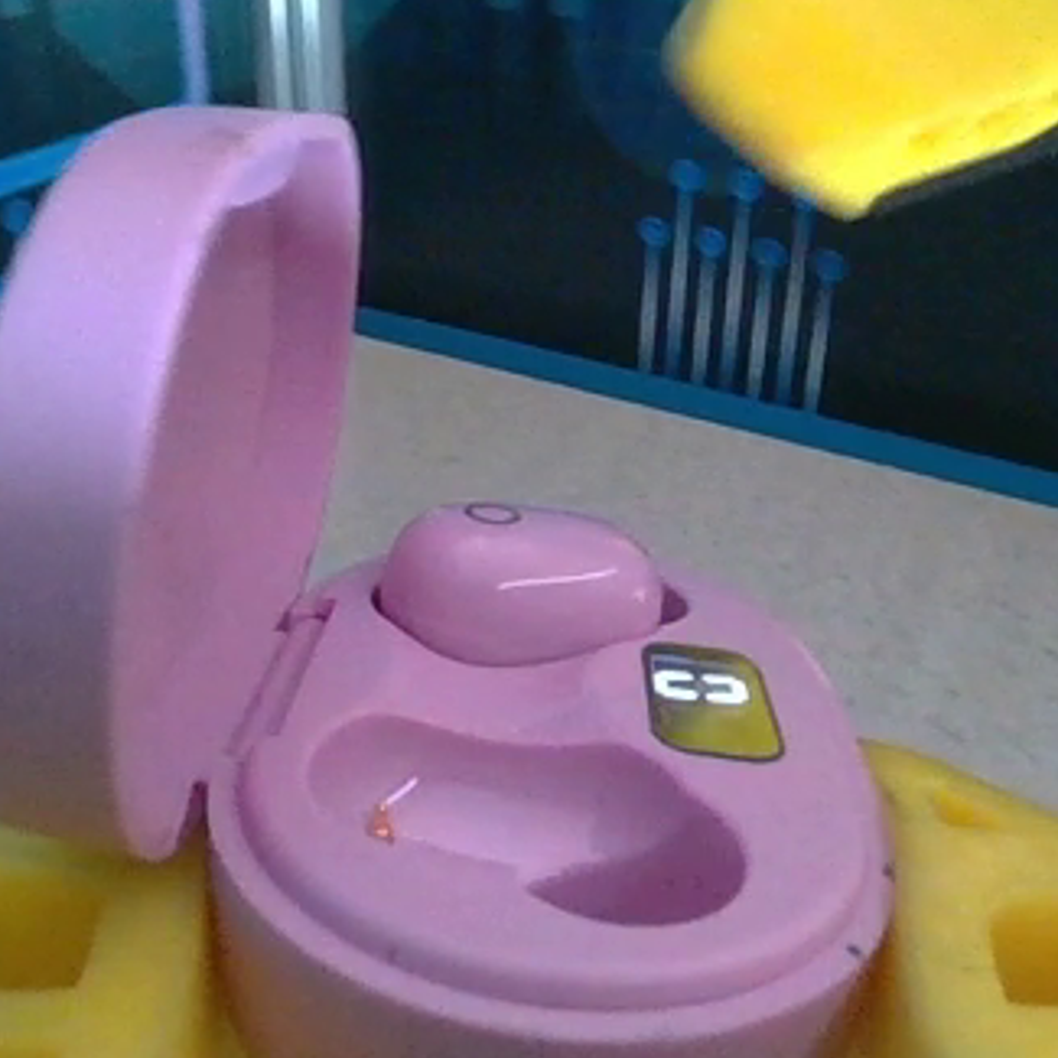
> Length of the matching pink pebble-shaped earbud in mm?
21 mm
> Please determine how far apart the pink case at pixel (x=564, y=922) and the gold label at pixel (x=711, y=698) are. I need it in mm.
26 mm
